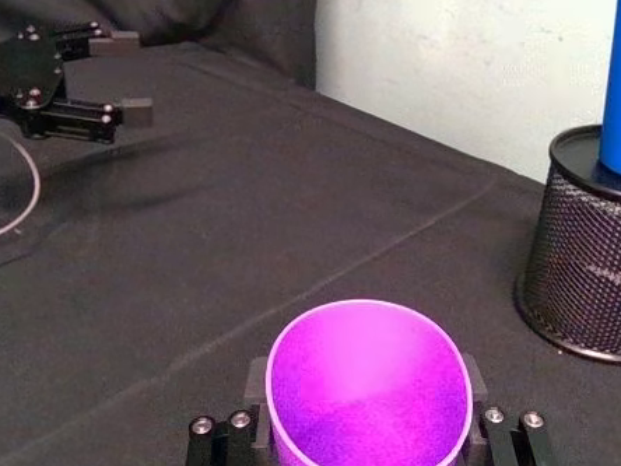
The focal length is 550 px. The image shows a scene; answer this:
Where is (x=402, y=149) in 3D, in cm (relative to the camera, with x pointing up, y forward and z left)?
(7.8, 50.5, -8.5)

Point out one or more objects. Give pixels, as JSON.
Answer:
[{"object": "mesh holder", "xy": [613, 256]}]

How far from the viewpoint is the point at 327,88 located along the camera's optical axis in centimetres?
106.3

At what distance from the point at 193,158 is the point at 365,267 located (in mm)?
215

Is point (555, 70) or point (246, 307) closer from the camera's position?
point (246, 307)

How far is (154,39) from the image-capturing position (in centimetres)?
79.3

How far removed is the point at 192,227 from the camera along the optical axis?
39.8 centimetres

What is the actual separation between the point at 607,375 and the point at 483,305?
73 millimetres

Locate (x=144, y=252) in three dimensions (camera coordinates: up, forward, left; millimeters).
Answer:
(-13, 374, 111)

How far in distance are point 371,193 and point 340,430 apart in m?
0.279

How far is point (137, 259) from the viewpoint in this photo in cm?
36.6

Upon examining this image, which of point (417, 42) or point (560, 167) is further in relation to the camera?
point (417, 42)

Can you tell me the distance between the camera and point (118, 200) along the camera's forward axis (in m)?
0.431

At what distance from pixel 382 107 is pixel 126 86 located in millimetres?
460

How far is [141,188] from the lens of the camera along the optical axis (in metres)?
0.446

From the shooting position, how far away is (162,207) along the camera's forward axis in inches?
16.57

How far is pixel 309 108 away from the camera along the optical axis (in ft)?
1.944

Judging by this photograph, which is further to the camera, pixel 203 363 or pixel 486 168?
pixel 486 168
